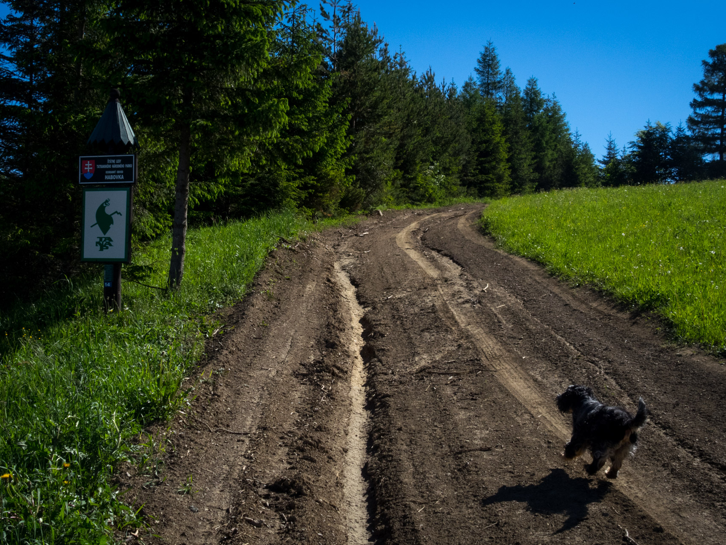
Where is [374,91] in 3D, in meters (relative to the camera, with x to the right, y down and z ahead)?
(0.59, -9.33, 22.63)

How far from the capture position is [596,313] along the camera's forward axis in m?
8.36

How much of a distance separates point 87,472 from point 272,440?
1.84 m

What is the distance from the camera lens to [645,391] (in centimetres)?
561

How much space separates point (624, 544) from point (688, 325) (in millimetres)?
4885

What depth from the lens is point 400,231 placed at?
18.7 metres

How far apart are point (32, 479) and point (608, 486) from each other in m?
4.93

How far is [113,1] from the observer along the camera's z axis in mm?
7895

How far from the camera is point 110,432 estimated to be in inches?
162

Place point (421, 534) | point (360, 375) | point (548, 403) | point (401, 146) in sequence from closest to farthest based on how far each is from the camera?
point (421, 534)
point (548, 403)
point (360, 375)
point (401, 146)

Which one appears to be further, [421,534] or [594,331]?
[594,331]

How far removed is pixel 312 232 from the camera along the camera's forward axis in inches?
640

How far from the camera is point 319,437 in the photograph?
514 centimetres

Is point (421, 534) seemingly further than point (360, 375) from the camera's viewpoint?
No

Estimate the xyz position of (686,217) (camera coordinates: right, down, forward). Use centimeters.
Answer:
(987, -168, 1327)

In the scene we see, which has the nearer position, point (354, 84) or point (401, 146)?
point (354, 84)

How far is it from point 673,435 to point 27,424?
6571 millimetres

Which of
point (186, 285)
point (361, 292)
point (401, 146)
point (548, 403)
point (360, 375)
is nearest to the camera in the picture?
point (548, 403)

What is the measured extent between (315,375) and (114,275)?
3792 mm

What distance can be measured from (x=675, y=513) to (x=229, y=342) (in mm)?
5836

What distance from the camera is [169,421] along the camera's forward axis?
4.85m

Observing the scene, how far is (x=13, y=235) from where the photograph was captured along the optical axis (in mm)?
10311

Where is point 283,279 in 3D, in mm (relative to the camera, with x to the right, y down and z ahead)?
(-1894, 167, 10549)
